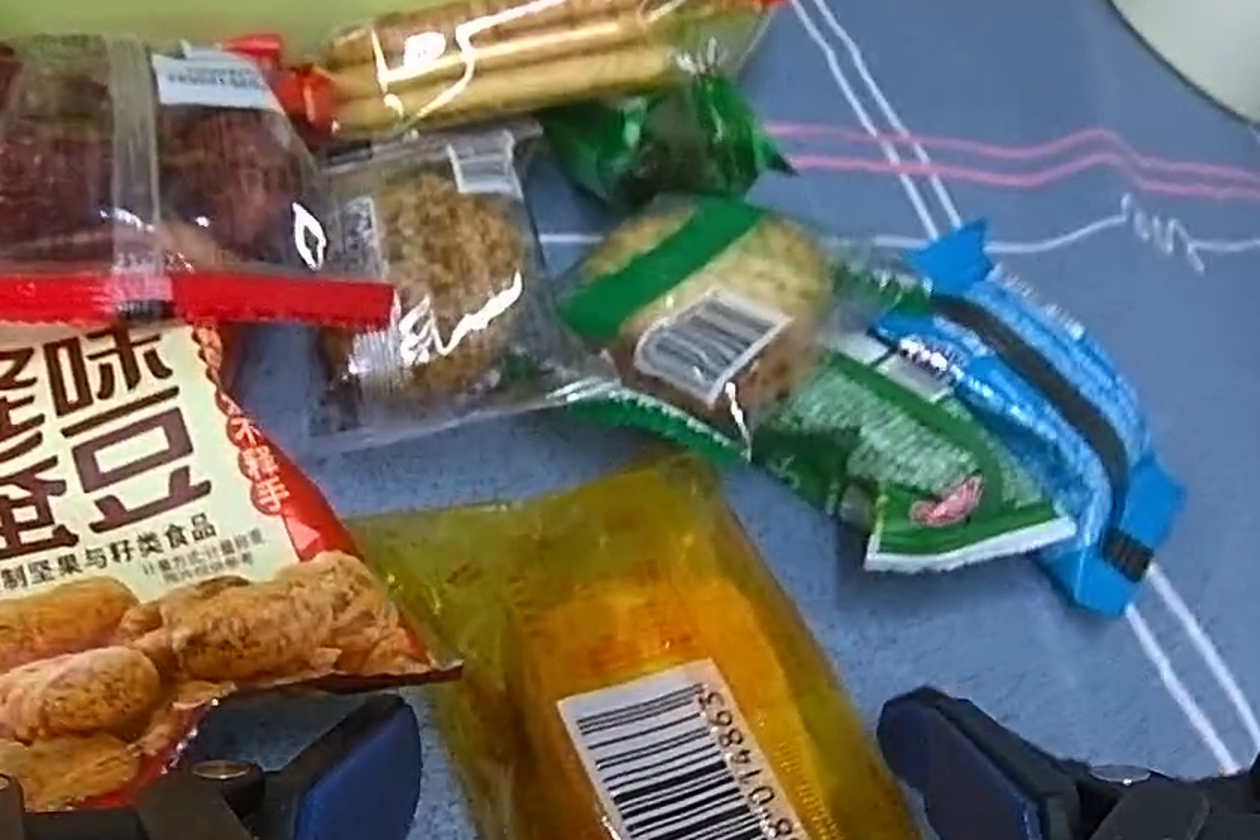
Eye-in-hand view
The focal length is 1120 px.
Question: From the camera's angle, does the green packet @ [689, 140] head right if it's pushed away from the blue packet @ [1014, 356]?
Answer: No.

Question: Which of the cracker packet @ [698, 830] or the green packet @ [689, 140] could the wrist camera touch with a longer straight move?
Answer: The green packet.

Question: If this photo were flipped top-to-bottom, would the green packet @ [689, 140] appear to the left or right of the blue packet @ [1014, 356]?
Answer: Left.

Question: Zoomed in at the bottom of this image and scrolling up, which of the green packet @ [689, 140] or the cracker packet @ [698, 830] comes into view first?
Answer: The cracker packet.

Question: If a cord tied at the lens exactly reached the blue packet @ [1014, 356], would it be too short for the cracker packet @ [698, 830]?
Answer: No.

